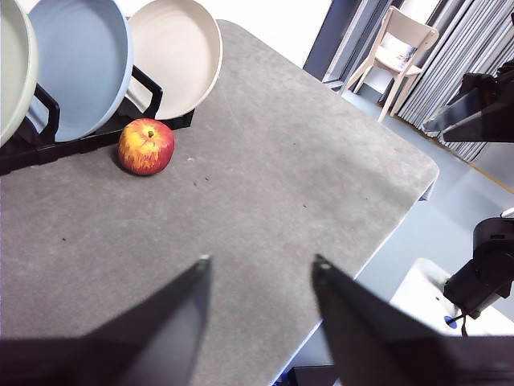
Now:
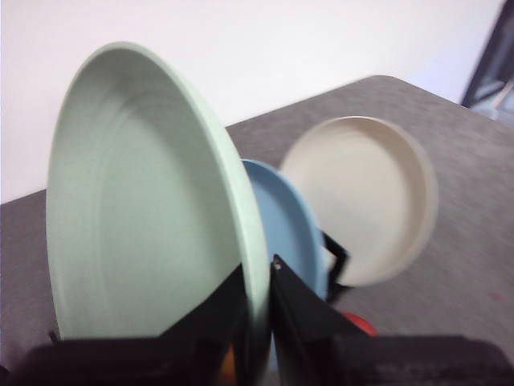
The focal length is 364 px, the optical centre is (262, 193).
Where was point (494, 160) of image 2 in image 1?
[294, 90]
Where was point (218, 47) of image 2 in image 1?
out of view
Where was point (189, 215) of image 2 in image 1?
out of view
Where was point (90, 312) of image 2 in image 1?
out of view
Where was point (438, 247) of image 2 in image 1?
[237, 124]
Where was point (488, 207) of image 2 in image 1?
[280, 112]
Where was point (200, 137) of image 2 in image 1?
out of view
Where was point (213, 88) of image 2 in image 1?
out of view
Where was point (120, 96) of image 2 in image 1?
out of view
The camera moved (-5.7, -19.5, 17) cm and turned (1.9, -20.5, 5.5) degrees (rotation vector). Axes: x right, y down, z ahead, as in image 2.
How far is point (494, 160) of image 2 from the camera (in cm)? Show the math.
In image 1: (294, 90)
Lens distortion: small
Corrected for the turn = (294, 90) rotated by (-1.9, 20.5, -5.5) degrees = (424, 84)
Parallax in y = 84 - 160 = -76 px
Pixels from centre = 84 - 193 = -109 px
Depth = (focal length * move down - pixels from centre * move ahead) / parallax = (364 * (-19.5) - (-109) * 17) / (-76) = (-7098 - (-1853)) / (-76) = -5245 / (-76) = 69.0 cm
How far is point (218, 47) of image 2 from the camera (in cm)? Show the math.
In image 1: out of view, so can't triangulate
Estimated depth ~ 63.8 cm
